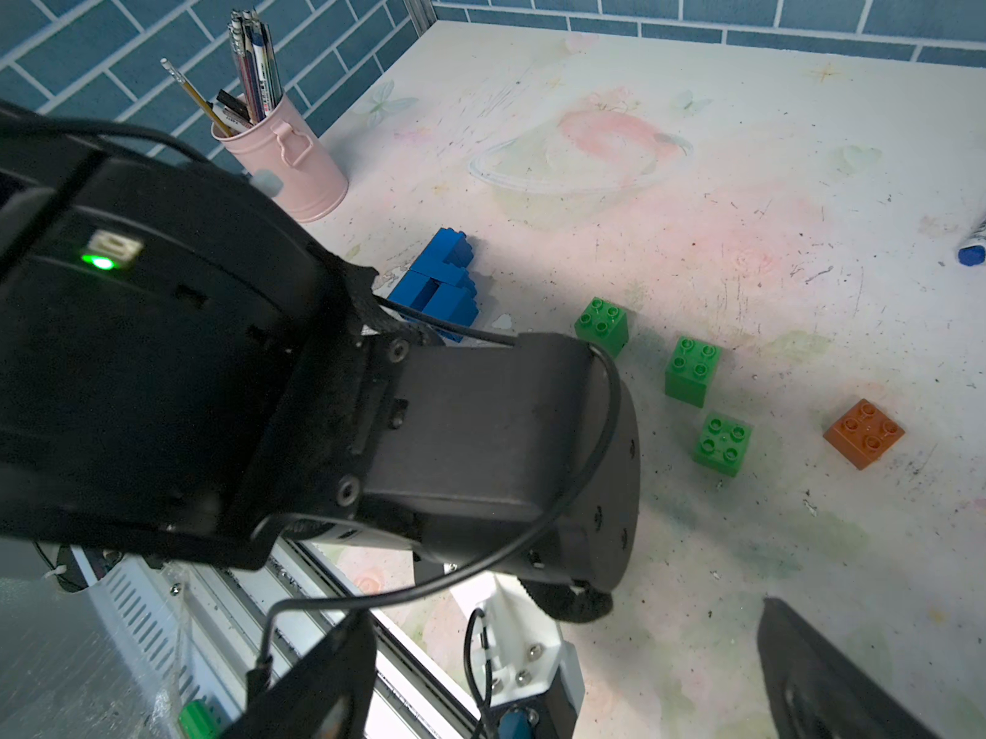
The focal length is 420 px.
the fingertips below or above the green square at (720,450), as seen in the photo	below
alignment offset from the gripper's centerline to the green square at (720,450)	4.5 inches right, 3.4 inches down
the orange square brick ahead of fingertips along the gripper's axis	6.9 inches
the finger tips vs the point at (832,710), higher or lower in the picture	higher
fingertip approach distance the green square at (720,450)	7.2 inches
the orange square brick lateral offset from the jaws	8.1 inches right
